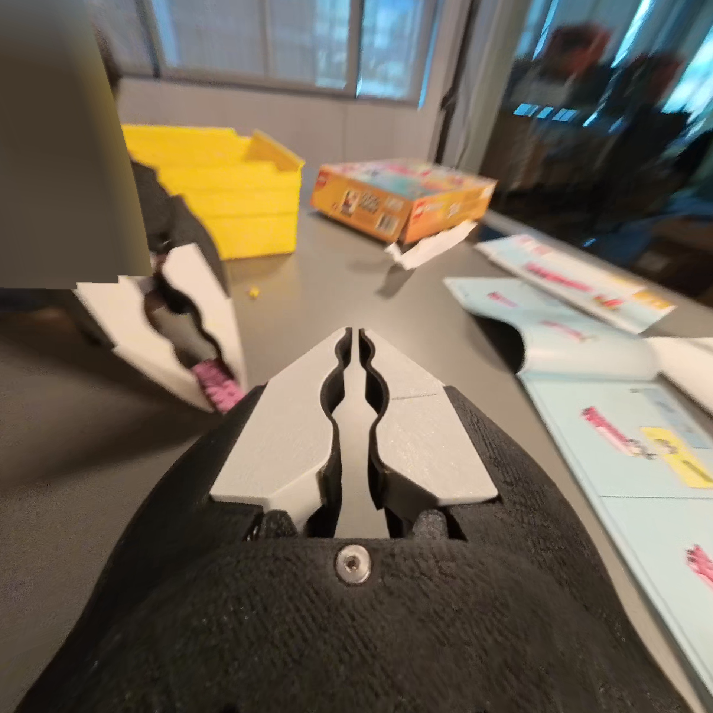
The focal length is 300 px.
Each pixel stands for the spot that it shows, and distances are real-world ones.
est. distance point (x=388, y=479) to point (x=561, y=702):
40 mm
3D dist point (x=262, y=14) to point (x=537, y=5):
2723 mm
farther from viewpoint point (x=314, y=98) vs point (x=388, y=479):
Point (x=314, y=98)
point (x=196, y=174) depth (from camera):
287 mm
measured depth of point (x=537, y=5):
2893 mm
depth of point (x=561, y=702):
37 mm
